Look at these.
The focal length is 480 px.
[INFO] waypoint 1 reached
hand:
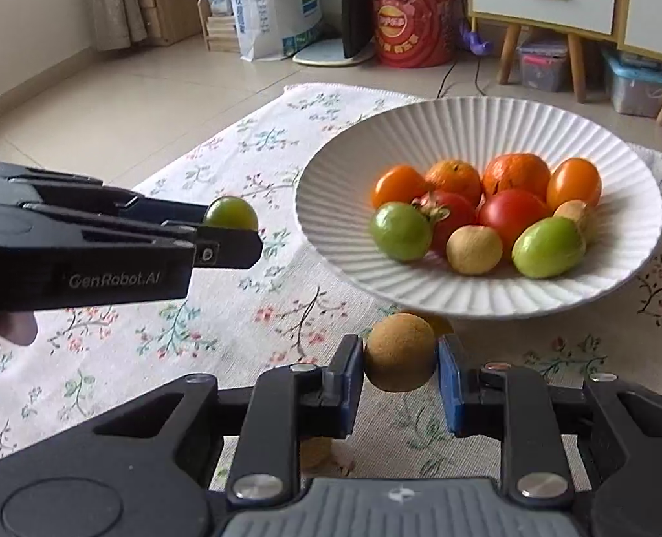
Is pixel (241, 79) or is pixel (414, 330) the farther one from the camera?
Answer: pixel (241, 79)
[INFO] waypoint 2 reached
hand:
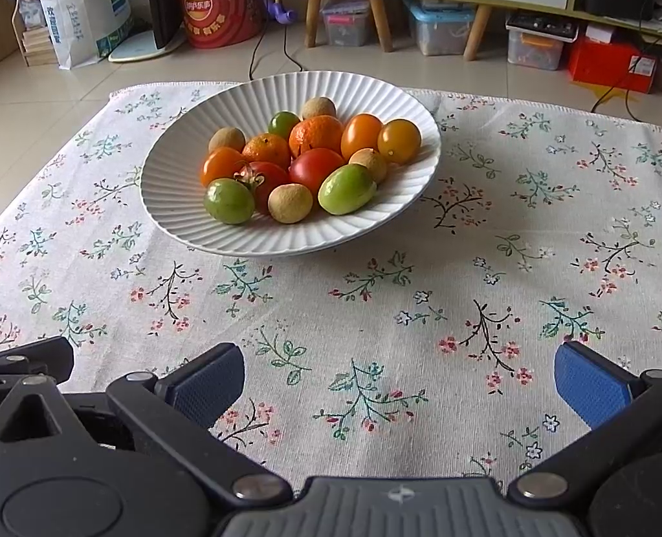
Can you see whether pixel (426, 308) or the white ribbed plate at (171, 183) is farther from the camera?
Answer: white ribbed plate at (171, 183)
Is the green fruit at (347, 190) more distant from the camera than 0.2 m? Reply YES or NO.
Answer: YES
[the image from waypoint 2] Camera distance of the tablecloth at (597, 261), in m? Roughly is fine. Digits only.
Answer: 0.26
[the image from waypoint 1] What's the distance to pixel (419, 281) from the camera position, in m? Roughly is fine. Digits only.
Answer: 0.21
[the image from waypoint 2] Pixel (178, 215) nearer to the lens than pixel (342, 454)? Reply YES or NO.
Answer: NO
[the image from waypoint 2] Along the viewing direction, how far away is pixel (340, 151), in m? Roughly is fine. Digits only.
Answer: 0.31
